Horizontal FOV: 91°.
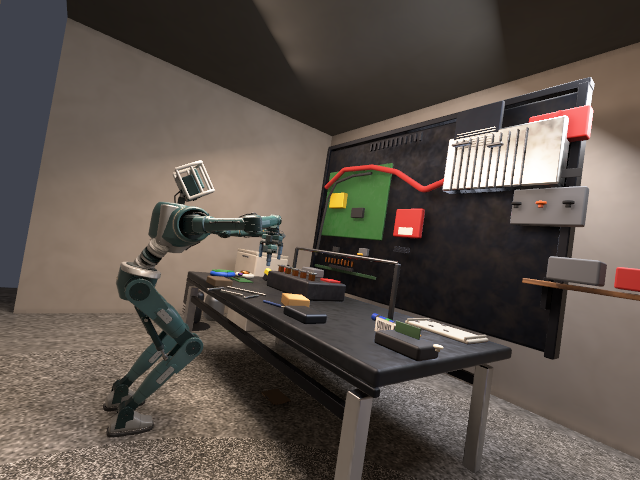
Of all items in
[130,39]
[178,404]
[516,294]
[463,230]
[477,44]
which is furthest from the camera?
[130,39]

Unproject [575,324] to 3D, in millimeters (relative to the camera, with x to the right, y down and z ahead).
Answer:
(1903, 629, 2341)

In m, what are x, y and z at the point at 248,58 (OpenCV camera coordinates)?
(-0.736, -1.869, 3.236)

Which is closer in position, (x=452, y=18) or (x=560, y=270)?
(x=560, y=270)

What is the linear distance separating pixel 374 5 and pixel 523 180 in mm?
1650

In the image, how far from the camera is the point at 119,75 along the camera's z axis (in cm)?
329.2

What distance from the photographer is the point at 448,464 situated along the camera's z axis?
1649 mm

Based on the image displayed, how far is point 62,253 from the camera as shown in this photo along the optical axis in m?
3.106

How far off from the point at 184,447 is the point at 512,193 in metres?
2.359

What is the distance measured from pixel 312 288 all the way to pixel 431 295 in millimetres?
956

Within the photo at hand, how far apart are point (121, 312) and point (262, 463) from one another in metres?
2.775

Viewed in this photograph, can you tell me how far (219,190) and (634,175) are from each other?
3.931m

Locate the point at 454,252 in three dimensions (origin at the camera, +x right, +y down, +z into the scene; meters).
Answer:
(0.990, 0.092, 2.312)

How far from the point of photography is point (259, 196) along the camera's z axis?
4352 millimetres

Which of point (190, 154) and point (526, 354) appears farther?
point (190, 154)

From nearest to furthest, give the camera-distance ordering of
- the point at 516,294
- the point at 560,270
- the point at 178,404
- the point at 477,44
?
the point at 560,270, the point at 178,404, the point at 516,294, the point at 477,44

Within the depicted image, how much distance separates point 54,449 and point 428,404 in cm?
220.1

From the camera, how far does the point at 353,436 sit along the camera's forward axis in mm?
1046

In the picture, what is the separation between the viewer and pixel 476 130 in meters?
2.182

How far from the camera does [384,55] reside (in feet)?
9.386

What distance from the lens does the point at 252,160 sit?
4255 mm

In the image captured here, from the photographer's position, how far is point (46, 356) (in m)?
2.171

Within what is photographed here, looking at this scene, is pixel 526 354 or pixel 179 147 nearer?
pixel 526 354
